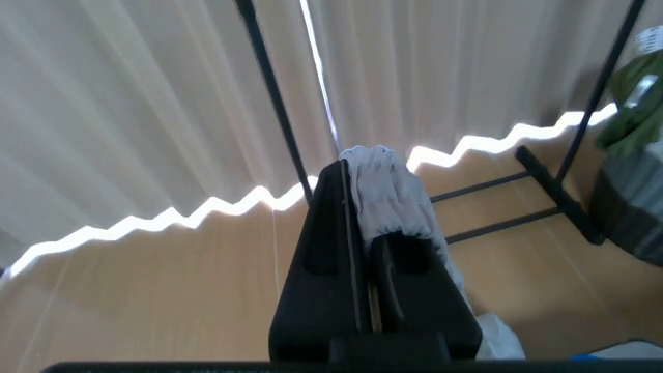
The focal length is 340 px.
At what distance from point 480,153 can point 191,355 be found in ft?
3.702

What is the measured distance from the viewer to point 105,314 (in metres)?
1.082

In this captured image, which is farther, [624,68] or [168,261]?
[168,261]

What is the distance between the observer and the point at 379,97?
39.87 inches

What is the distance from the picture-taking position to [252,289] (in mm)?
1038

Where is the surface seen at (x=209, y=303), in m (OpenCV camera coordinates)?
(-0.358, 0.362, 1.036)

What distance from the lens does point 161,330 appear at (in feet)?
3.308

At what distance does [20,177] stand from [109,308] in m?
0.488

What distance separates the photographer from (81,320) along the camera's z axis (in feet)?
3.563

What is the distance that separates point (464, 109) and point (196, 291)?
1032 millimetres

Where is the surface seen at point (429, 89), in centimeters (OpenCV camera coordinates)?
(30.6, -28.5, 101.6)

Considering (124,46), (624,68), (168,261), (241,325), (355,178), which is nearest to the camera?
(355,178)

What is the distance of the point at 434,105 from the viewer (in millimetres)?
1054

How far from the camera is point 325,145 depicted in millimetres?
1095

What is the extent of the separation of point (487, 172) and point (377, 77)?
517mm

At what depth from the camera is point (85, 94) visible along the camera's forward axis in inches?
34.43

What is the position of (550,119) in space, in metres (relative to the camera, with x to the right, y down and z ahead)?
(0.774, -0.224, 1.166)

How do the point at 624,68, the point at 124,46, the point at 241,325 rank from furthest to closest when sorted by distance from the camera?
the point at 241,325
the point at 124,46
the point at 624,68

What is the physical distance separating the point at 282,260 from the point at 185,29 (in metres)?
0.698

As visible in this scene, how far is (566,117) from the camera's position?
1.162 meters

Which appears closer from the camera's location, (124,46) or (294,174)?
(124,46)

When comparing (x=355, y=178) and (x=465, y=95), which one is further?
(x=465, y=95)

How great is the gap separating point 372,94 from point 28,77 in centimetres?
88.0
